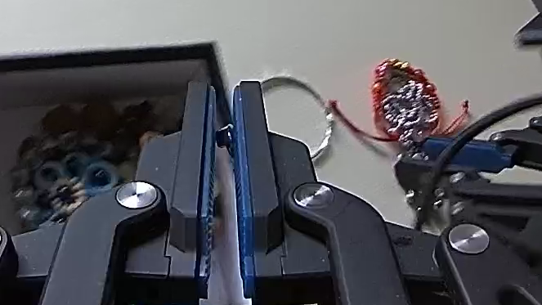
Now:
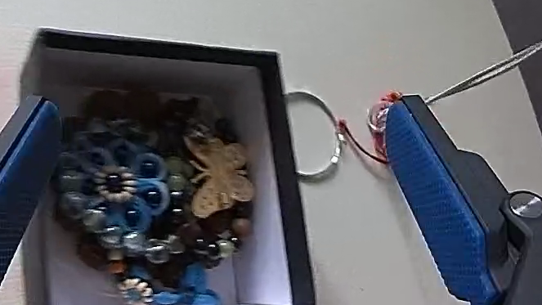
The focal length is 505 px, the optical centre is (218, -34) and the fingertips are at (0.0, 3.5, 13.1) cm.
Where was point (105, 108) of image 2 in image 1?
[57, 123]
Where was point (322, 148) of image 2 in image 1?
[310, 132]
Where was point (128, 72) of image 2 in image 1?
[71, 85]
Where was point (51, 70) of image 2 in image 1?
out of view
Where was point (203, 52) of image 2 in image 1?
[142, 54]
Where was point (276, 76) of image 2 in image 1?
[215, 66]
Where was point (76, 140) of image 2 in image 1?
[26, 158]
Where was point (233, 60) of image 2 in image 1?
[175, 56]
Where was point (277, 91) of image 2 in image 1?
[219, 81]
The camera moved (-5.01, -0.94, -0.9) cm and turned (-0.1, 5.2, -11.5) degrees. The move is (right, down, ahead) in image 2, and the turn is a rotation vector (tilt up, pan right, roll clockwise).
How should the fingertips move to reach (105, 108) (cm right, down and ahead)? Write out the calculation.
In image 1: (57, 123)
Lens distortion: large, but it has little effect on this depth
With the camera's turn undone = (57, 123) rotated by (0.1, -5.2, 11.5) degrees = (-24, 87)
Shift in x = -24 - 105 = -129 px
Pixels from centre = -24 - 218 = -242 px
Depth = (focal length * move right - pixels from centre * move ahead) / shift = (505 * (-5.01) - (-242) * (-0.9)) / (-129) = (-2530.05 - 217.8) / (-129) = -2747.85 / (-129) = 21.3 cm
Right of the camera ≈ -5.0 cm
Down from the camera ≈ 6.3 cm
From the fingertips = (right, down, depth) - fingertips = (-5.0, 6.3, 21.3) - (0.0, 3.5, 13.1) = (-5.0, 2.8, 8.2) cm
Would closing now pinch that exact spot? no
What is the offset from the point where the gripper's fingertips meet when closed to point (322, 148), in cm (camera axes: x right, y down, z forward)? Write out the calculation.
In image 1: (310, 132)
Lens distortion: large, but it has little effect on this depth
With the camera's turn undone = (310, 132) rotated by (0.1, -5.2, 11.5) degrees = (229, 140)
Shift in x = 229 - 322 = -93 px
Pixels from centre = 229 - 218 = 11 px
Depth = (focal length * move right - pixels from centre * move ahead) / shift = (505 * (-5.01) - 11 * (-0.9)) / (-93) = (-2530.05 - (-9.9)) / (-93) = -2520.15 / (-93) = 27.1 cm
Right of the camera ≈ 6.0 cm
Down from the camera ≈ 10.4 cm
From the fingertips = (right, down, depth) - fingertips = (6.0, 10.4, 27.1) - (0.0, 3.5, 13.1) = (6.0, 6.9, 14.0) cm
Would closing now pinch that exact spot? no
